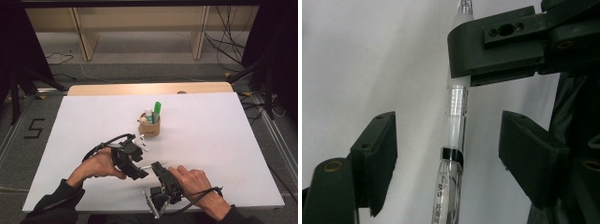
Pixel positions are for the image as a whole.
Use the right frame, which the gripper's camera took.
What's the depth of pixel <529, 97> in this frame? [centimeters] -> Its depth is about 20.8 cm.
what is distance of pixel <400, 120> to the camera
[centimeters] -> It's 18.4 cm away.
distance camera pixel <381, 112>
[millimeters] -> Roughly 182 mm from the viewpoint.
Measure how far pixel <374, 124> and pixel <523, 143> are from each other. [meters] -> I'd say 0.062 m.
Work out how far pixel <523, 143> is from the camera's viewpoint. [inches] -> Estimated at 3.4 in.
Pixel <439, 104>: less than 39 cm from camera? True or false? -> true
